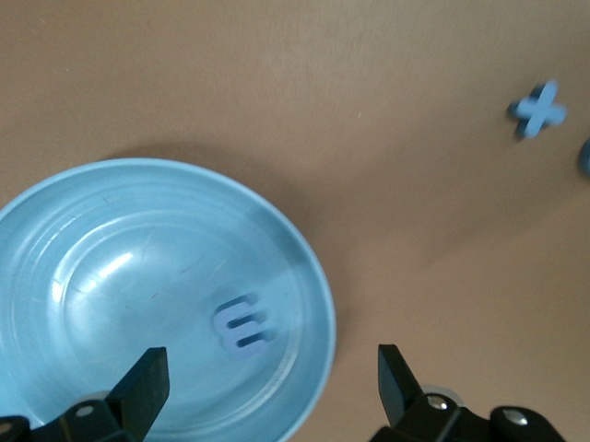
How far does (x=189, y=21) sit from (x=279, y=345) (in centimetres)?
19.0

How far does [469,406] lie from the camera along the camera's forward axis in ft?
0.846

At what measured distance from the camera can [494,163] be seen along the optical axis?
217mm

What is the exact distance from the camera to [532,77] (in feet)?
0.679

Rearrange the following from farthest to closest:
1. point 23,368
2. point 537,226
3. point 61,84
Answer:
point 537,226
point 23,368
point 61,84

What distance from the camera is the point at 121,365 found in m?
0.219

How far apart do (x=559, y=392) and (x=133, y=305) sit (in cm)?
30.7

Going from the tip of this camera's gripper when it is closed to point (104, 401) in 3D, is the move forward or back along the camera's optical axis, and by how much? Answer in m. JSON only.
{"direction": "back", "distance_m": 0.054}

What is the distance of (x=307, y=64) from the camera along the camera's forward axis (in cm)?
19.4

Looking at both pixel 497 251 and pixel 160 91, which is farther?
pixel 497 251

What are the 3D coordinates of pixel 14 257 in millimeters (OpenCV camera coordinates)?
(-153, 19, 191)

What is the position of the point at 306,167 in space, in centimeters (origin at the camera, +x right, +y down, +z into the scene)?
(0.5, -3.2, 20.7)

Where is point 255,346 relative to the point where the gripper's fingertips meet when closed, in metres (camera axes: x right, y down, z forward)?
(-0.014, 0.017, 0.055)

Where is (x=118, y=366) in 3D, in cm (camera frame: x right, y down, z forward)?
(-11.0, 8.9, 21.8)

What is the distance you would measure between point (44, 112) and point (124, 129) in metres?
0.041

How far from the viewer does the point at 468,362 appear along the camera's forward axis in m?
0.248

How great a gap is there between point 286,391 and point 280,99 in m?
0.174

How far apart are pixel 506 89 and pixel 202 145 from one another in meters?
0.179

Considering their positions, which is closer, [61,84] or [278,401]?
[61,84]

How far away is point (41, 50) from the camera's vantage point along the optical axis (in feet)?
0.593

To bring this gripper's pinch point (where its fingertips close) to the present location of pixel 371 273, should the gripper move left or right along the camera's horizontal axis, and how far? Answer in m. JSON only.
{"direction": "right", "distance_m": 0.058}

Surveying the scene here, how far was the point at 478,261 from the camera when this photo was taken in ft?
0.757

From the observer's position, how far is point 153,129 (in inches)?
7.64

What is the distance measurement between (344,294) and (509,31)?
0.591 feet

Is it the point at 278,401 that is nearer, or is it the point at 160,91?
the point at 160,91

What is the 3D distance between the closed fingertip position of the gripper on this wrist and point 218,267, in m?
0.068

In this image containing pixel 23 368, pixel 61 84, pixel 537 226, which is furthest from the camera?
pixel 537 226
